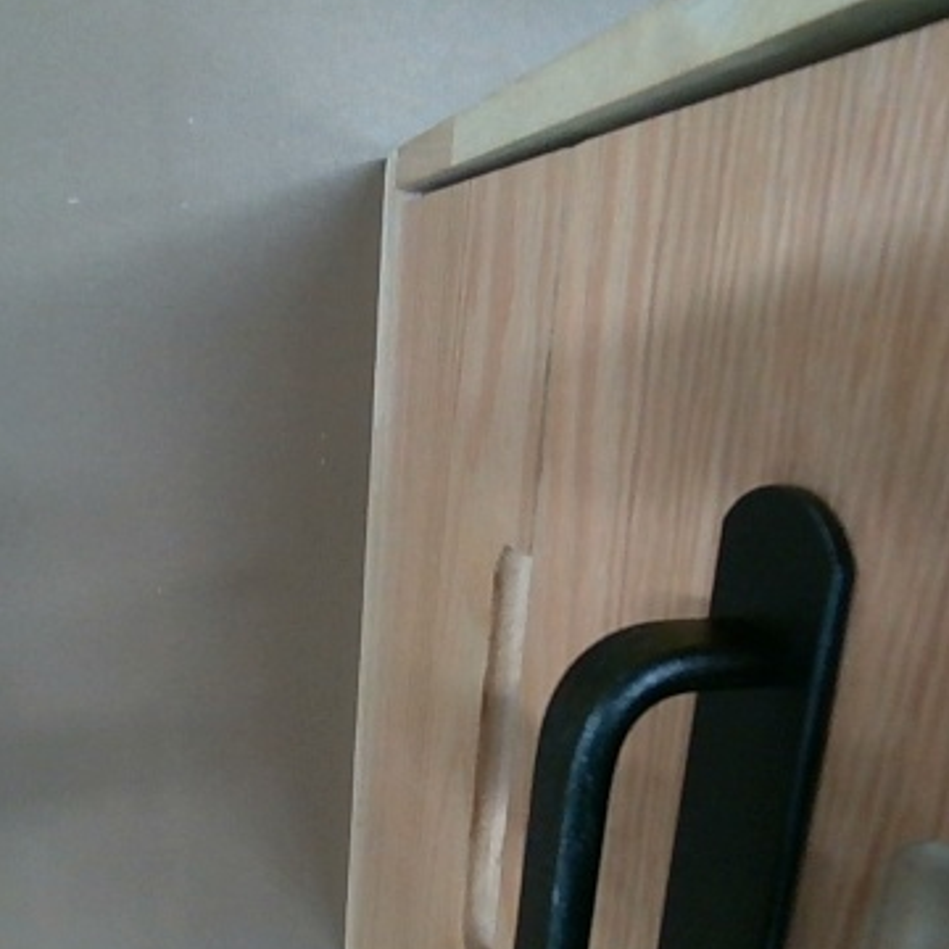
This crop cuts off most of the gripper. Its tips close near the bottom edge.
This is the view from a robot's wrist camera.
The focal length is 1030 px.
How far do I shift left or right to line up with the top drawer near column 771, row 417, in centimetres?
right 7.0 centimetres
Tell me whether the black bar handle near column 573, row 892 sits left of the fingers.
no
